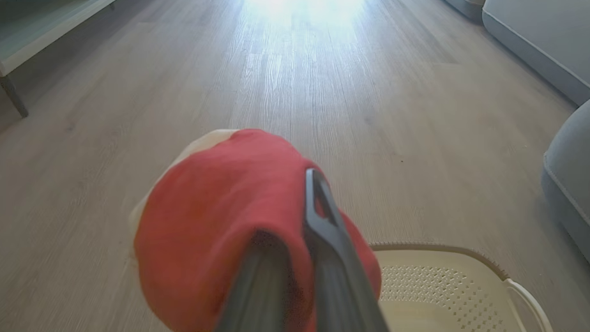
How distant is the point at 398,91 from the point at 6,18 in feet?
4.486

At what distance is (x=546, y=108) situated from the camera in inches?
40.89

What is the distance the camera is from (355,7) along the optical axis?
177.7 cm

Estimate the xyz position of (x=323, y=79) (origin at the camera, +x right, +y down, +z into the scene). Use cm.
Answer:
(10.4, -32.5, 114.3)

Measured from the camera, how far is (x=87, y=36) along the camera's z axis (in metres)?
1.372

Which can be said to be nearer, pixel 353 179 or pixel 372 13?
pixel 353 179

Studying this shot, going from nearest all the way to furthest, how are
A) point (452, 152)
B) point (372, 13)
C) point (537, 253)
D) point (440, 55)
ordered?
point (537, 253) → point (452, 152) → point (440, 55) → point (372, 13)

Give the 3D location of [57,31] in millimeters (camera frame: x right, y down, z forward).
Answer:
(-768, -433, 985)

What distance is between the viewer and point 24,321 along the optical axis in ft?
1.798

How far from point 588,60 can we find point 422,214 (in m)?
0.850

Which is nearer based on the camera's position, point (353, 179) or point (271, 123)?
point (353, 179)

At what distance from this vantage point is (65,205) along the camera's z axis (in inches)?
28.33

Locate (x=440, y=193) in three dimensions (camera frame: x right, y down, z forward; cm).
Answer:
(35.5, 6.6, 75.4)

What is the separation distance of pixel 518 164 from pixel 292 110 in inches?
26.65

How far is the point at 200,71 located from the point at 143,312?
85.9cm

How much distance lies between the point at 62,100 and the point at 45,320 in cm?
74.0

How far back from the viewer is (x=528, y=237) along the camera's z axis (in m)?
0.666

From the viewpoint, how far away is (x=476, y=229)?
68.0 centimetres

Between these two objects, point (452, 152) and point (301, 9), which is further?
point (301, 9)

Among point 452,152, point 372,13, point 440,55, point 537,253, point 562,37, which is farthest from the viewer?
point 372,13

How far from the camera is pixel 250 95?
3.454 ft

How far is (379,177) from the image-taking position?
2.601 feet

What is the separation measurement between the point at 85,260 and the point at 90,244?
0.122 ft
